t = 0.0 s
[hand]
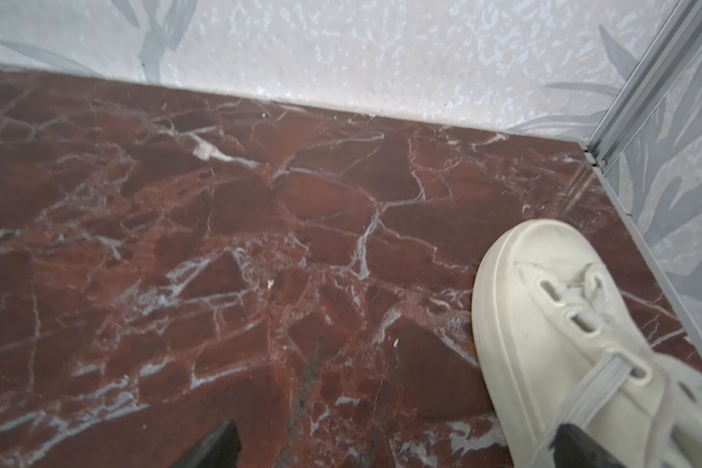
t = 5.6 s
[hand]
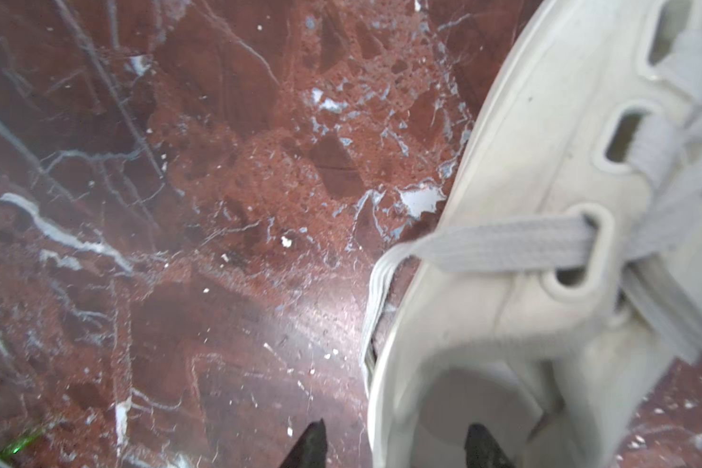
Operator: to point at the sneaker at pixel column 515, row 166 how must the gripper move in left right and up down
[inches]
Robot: right 1.6 and up 2.6
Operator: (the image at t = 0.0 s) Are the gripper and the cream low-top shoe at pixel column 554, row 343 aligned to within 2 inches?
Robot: No
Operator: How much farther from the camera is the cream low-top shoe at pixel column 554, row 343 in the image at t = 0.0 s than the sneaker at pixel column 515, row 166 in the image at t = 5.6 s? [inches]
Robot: 3.3
